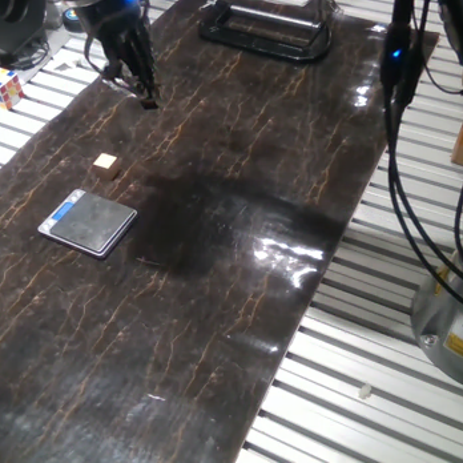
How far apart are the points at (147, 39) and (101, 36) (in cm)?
9.8
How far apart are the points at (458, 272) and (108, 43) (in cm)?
49.9
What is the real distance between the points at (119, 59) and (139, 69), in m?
0.038
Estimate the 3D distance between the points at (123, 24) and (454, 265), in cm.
48.6
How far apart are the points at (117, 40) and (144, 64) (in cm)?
6.9
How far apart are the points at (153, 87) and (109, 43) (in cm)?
11.0
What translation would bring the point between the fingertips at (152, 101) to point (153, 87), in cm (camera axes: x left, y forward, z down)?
-0.4, -1.4, -1.7
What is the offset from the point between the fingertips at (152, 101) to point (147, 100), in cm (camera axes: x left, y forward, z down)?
0.4, -2.6, 0.3
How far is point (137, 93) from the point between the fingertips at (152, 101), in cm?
3.6
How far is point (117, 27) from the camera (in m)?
0.731
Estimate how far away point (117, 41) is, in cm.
75.1
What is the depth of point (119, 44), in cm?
75.4
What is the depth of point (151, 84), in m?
0.838
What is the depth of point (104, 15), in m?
0.717
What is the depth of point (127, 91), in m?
0.800
